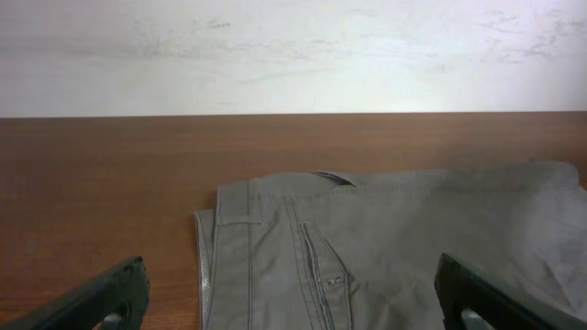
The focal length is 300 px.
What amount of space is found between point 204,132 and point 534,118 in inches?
28.29

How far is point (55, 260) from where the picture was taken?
296 millimetres

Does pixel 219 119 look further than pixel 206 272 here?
Yes

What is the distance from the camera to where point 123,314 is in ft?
0.271

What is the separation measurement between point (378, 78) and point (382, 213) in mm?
340

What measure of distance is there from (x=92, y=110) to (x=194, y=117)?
0.638ft

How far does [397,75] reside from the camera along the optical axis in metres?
0.612

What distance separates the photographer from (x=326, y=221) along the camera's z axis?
352 millimetres

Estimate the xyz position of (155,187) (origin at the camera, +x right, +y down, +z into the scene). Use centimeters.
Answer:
(-18.8, 3.0, 40.1)

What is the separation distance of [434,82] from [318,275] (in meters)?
0.517

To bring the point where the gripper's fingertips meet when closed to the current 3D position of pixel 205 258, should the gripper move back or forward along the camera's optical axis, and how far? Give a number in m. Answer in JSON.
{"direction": "forward", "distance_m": 0.207}

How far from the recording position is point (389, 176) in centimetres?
44.1

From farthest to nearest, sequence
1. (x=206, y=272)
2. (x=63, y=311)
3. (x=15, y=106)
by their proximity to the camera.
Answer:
1. (x=15, y=106)
2. (x=206, y=272)
3. (x=63, y=311)

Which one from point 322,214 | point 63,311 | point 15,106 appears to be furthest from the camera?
point 15,106

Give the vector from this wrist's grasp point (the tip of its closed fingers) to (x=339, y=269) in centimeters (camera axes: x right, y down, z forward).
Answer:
(4.7, 7.2, 20.6)

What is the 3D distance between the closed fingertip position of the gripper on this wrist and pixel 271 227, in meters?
0.236

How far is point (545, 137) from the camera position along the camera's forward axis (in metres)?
0.585

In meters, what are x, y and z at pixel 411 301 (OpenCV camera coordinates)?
(0.109, 0.126, 0.275)

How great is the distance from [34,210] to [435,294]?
0.458m

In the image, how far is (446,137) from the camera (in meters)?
0.566

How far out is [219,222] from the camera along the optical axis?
32.6 centimetres

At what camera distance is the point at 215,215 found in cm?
33.4

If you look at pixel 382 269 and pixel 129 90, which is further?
pixel 129 90

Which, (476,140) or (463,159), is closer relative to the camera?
(463,159)

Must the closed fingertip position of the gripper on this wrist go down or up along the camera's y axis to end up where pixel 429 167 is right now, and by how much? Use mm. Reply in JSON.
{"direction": "up", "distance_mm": 31}

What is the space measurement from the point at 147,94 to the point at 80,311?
0.579 m

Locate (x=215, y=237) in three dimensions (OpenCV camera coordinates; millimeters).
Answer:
(-84, 77, 317)
